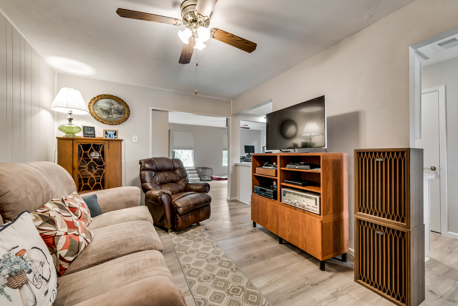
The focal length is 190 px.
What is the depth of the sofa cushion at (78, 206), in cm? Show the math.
Edge pixels: (63, 196), (87, 226)
Actual size ≈ 30.7 cm
Size in the image = sqrt((87 - 63)^2 + (226 - 196)^2) = 38 px
Depth = focal length * actual size / size in the image = 190 * 30.7 / 38 = 153.5 cm
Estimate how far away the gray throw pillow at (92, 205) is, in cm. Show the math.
Edge pixels: (88, 195), (94, 216)
Actual size ≈ 22.0 cm
Size in the image = sqrt((94 - 88)^2 + (216 - 195)^2) = 22 px
Depth = focal length * actual size / size in the image = 190 * 22.0 / 22 = 190.0 cm
